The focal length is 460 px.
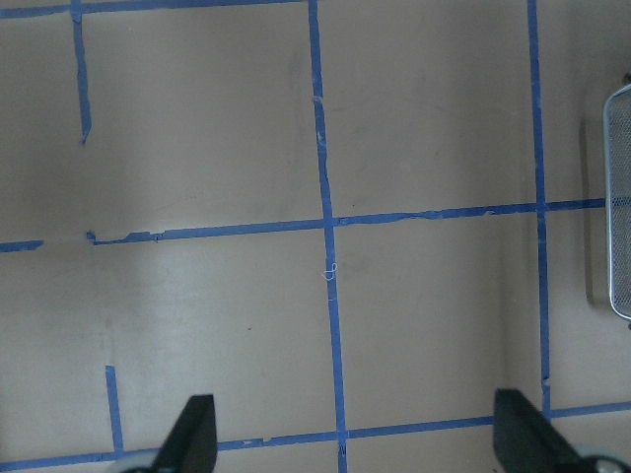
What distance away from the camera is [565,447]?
112mm

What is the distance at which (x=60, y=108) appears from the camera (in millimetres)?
476

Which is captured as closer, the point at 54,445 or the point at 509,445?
the point at 509,445

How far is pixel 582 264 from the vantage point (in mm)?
520

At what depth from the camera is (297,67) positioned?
48.7 centimetres

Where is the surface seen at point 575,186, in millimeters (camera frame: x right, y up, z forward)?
(289, 56, 513)

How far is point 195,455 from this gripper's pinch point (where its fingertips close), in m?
0.058

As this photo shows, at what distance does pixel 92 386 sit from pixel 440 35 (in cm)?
53.5

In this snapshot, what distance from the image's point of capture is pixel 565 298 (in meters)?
0.522

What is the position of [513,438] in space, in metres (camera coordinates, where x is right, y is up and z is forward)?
(0.056, -0.057, 0.130)

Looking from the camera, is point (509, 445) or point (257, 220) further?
point (257, 220)

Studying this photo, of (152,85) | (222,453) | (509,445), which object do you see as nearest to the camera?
(509,445)

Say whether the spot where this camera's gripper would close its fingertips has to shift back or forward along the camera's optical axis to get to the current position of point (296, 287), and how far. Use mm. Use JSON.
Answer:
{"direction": "forward", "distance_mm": 343}

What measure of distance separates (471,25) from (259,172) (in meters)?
0.279

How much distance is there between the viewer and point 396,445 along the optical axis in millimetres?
522

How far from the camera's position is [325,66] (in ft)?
1.602

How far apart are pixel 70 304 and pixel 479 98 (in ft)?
1.625

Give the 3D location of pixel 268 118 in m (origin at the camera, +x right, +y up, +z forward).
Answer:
(-0.052, 0.126, 0.489)

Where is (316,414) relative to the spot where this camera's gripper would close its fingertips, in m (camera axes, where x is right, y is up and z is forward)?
(-0.012, -0.142, 0.354)

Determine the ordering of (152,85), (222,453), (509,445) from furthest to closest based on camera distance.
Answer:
(222,453) > (152,85) > (509,445)

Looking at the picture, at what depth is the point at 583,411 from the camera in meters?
0.533

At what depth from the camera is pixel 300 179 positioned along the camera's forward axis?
1.624 ft

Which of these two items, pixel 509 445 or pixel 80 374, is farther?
pixel 80 374

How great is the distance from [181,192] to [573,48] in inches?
17.91

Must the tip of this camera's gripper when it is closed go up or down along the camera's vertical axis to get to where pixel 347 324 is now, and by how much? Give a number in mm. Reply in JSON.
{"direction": "down", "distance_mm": 40}

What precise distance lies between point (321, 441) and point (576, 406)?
299 mm
